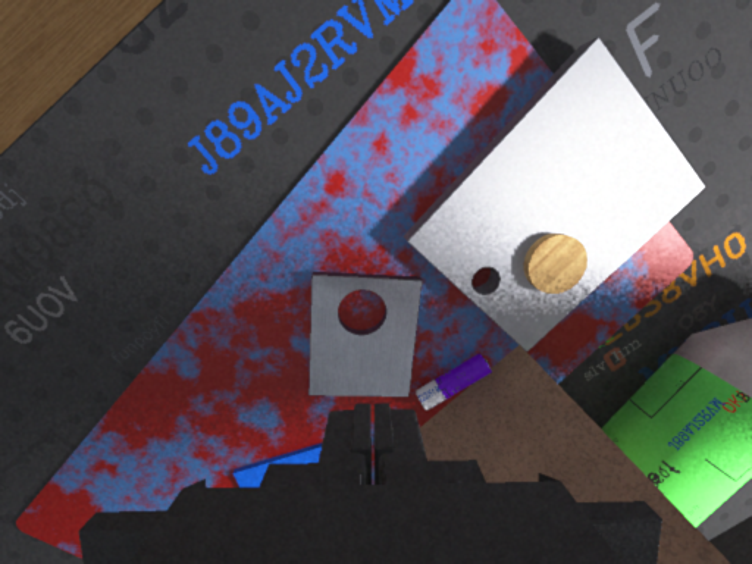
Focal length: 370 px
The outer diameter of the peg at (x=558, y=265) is 1.4 in.
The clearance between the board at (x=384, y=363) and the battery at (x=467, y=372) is 0.2 in.
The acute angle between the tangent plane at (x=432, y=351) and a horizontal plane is 0°.
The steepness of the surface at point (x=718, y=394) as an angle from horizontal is 60°.
